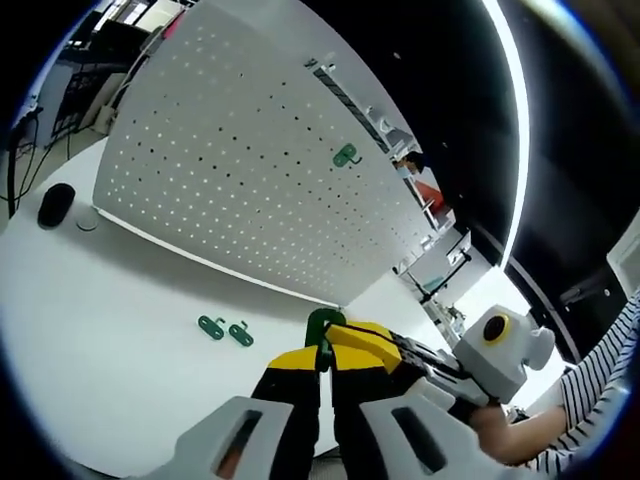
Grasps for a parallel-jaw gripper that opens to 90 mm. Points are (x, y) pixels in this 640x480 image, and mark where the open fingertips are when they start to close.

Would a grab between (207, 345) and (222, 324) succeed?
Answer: Yes

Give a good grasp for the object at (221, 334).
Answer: [[187, 311], [233, 346]]

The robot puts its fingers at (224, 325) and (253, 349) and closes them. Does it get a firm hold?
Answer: Yes

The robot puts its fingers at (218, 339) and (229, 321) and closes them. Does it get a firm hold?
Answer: No

